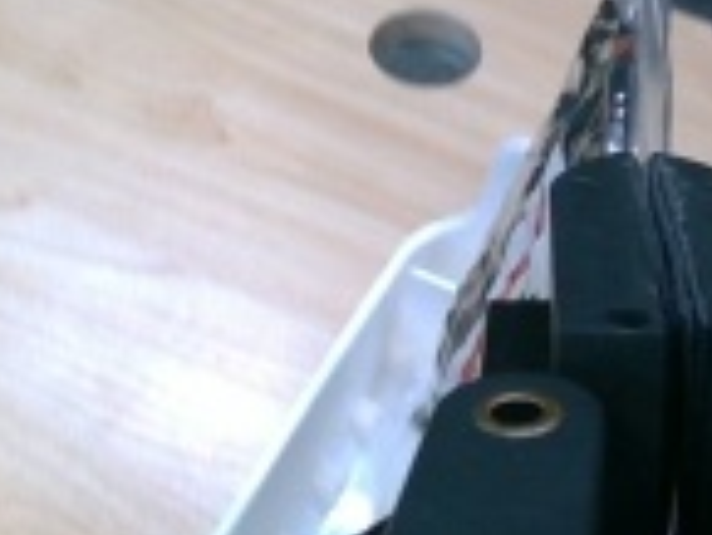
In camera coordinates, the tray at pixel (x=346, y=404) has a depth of 33.5 cm.
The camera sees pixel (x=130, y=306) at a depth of 39.1 cm.
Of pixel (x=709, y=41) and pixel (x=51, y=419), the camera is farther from pixel (x=709, y=41).
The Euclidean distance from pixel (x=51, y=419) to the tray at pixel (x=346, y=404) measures 9.9 cm.
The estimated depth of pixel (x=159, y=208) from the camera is 41.7 cm.
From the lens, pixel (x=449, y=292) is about 32.9 cm away.
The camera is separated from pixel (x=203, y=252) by 40.5 cm.
